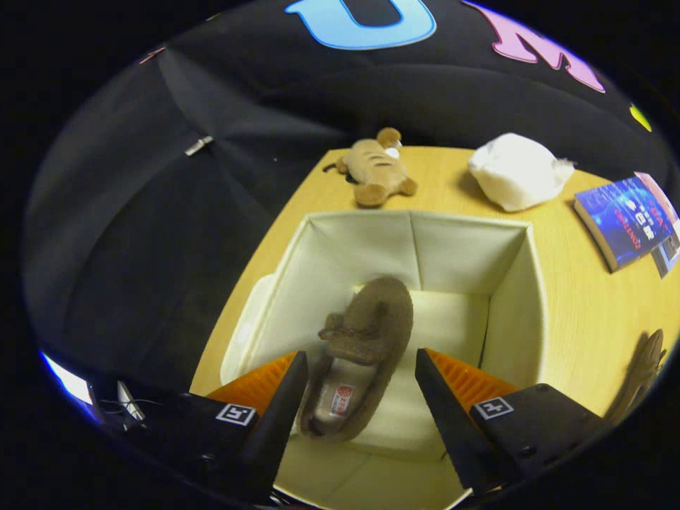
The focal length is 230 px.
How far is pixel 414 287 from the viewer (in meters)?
0.276

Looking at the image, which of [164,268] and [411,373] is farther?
[164,268]

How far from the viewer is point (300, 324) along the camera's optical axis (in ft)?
0.663

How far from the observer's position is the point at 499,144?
269 mm

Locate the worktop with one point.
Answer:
(596, 311)

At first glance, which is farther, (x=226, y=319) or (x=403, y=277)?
(x=226, y=319)

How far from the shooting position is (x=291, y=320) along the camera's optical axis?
192mm

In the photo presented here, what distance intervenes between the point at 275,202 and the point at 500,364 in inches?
34.89

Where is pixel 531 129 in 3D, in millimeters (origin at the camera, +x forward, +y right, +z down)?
(337, 459, -372)

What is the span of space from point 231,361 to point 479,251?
1.321 feet

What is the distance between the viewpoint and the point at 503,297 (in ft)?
0.608

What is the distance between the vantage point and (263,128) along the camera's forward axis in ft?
2.093

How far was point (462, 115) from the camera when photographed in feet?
1.359

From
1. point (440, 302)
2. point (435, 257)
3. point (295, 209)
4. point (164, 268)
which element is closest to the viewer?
point (435, 257)

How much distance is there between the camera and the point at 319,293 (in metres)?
0.232

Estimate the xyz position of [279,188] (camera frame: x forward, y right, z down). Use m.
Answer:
(0.834, -0.234, -0.292)

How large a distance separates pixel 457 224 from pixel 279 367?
0.170 m

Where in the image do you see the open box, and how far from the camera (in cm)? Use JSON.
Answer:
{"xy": [525, 284], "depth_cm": 13.1}

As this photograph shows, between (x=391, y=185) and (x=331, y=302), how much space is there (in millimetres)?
262
